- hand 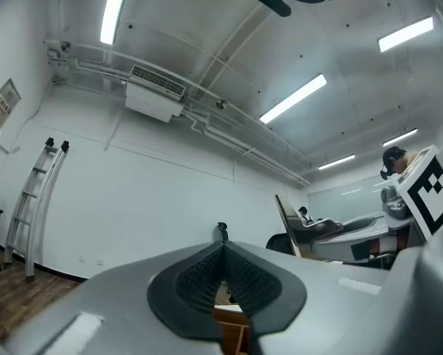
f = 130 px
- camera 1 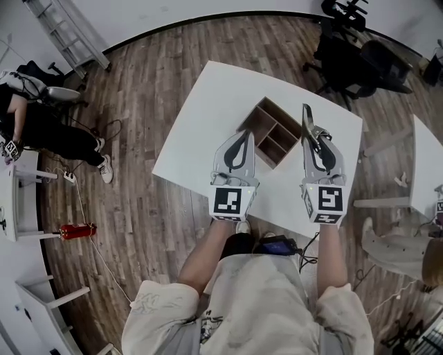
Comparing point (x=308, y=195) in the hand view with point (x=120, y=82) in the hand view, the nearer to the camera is point (x=120, y=82) in the hand view.
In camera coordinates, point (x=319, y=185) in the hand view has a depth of 10.4 meters.
